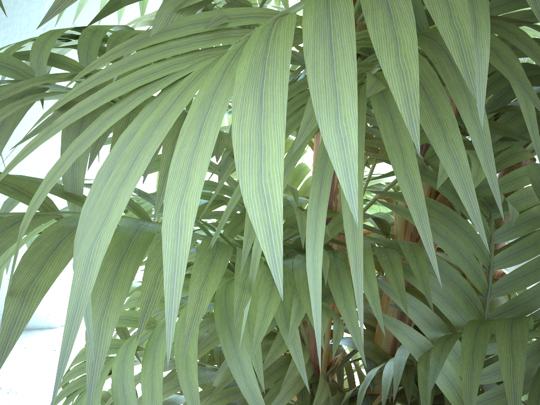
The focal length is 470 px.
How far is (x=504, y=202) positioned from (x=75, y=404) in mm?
289

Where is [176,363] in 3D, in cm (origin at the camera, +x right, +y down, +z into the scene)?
(-5, 8, 23)

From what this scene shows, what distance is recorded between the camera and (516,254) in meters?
0.32

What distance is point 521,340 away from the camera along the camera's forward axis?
0.22 m

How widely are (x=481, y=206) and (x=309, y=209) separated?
182 mm

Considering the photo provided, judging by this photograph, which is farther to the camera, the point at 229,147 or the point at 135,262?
the point at 229,147

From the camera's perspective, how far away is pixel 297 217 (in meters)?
0.26

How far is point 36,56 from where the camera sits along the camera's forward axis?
0.26 m

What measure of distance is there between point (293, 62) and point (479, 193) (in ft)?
0.51

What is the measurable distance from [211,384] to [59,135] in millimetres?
1094

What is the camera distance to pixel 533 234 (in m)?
0.33

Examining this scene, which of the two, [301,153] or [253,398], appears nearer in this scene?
[301,153]

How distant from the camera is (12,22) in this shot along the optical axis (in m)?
1.06

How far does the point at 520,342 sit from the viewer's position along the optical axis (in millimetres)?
220

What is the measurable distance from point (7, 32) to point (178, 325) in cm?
109

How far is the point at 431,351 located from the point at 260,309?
0.34ft

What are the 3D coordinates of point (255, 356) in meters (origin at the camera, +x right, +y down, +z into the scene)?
(-0.01, 0.08, 0.23)

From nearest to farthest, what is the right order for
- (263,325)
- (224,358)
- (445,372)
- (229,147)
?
1. (263,325)
2. (229,147)
3. (445,372)
4. (224,358)

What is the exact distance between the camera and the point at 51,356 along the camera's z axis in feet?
6.14

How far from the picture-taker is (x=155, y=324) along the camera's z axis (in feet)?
0.90

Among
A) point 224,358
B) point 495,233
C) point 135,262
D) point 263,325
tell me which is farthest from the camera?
point 224,358

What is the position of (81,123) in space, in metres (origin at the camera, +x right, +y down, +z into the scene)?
(-0.09, -0.04, 0.24)

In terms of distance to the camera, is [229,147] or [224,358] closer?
[229,147]
